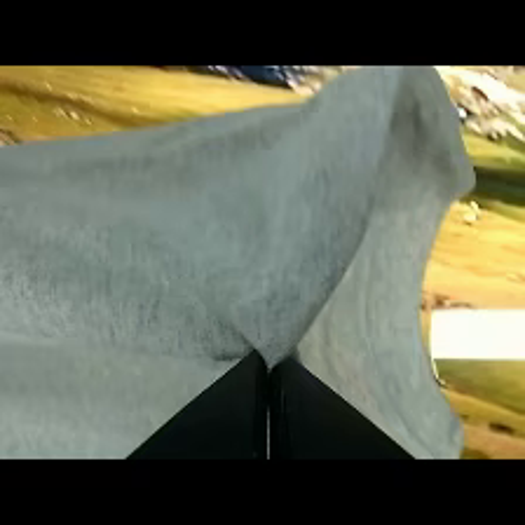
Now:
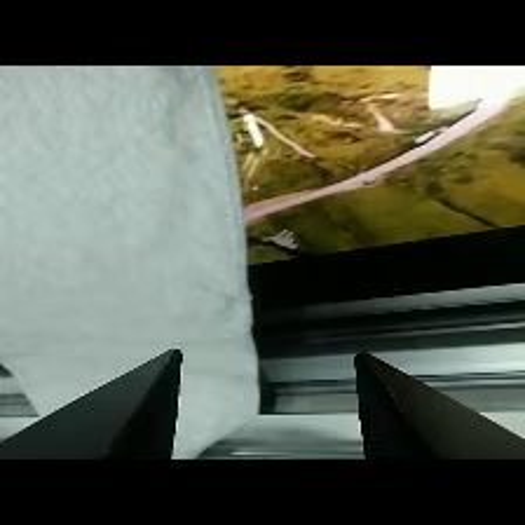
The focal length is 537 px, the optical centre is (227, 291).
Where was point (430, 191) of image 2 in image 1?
out of view
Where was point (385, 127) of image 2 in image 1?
out of view
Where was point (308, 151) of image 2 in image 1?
out of view
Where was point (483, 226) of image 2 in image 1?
out of view
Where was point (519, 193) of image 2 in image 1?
out of view
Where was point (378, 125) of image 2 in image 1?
out of view
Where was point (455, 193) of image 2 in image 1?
out of view
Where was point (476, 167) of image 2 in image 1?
out of view
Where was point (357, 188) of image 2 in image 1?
out of view
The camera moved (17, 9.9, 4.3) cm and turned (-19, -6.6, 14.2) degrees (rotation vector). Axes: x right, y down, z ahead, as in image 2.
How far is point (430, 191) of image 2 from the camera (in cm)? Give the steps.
Match in image 1: out of view, so can't triangulate
Depth ~ 30.7 cm
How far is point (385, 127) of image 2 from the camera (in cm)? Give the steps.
Match in image 1: out of view, so can't triangulate
Depth ~ 29.0 cm
